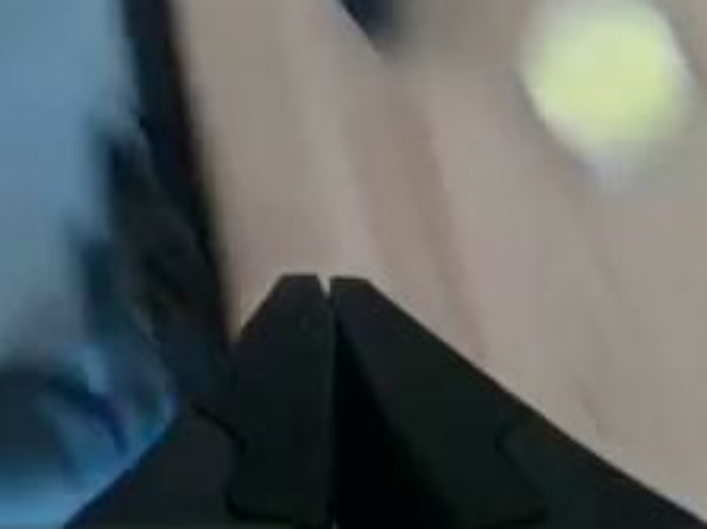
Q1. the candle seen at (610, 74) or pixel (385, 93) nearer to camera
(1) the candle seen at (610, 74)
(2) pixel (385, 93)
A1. 1

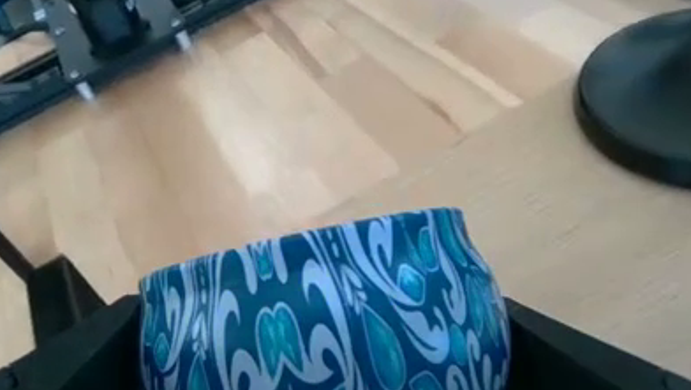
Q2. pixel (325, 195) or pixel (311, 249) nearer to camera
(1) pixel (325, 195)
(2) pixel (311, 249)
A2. 2

